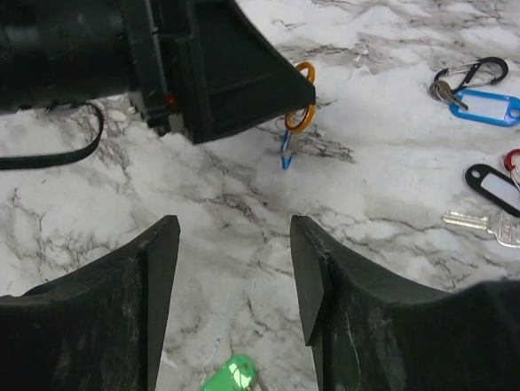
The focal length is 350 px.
Q: how far do the fingers have to go forward to get to the red clip
Measure in millimeters. No need to be exact.
A: 75
Q: What's the horizontal offset of the red clip from the tool tip in this view (millimeters)? No need to be exact. Count right as positive.
A: 184
Q: The green-tagged key within 200 mm of the fingers' ends?
A: yes
